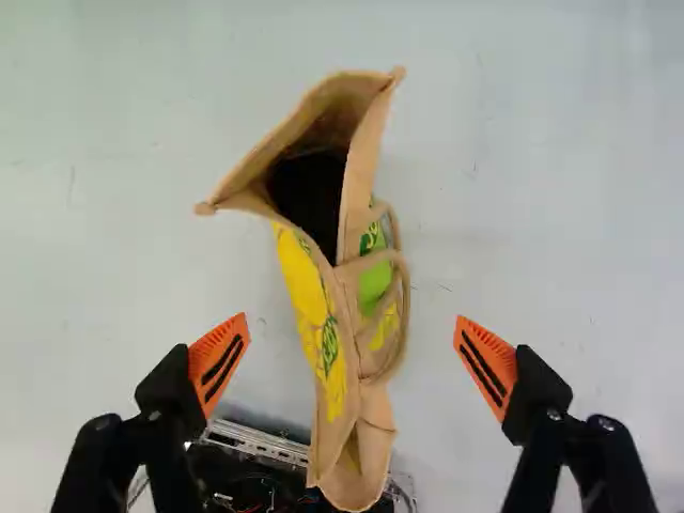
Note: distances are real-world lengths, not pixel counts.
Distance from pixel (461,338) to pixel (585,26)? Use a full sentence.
The vector from pixel (585,26) to pixel (461,338) has a length of 715 millimetres.
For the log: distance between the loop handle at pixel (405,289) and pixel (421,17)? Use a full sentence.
The vector from the loop handle at pixel (405,289) to pixel (421,17) has a length of 513 millimetres.
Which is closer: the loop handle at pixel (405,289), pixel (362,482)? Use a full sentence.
The loop handle at pixel (405,289) and pixel (362,482) differ in depth, and the closer of them is pixel (362,482).
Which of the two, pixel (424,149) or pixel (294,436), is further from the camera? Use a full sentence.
Of pixel (424,149) and pixel (294,436), the more distant from the viewpoint is pixel (294,436).
